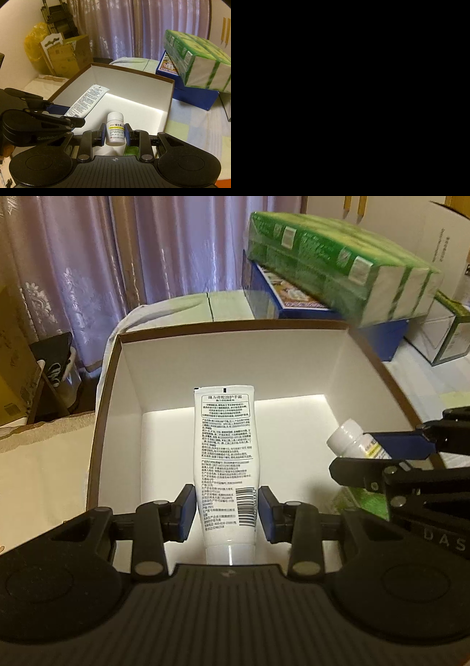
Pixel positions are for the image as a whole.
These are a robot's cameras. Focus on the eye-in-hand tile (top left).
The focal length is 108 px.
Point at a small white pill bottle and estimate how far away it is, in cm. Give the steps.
Pixel: (115, 128)
Edges: (115, 111), (115, 146)
Span in the image = 146 - 111 = 35 px
Actual span ≈ 4.5 cm
Depth = focal length * actual span / span in the image = 108 * 4.5 / 35 = 13.9 cm
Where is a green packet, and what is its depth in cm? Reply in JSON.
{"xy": [131, 150], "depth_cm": 18.2}
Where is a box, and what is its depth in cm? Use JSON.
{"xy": [130, 81], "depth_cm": 29.1}
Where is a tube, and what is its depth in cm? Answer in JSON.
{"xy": [86, 101], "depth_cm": 21.4}
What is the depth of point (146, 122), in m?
0.283
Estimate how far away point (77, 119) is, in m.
0.163
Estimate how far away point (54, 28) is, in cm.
105.3
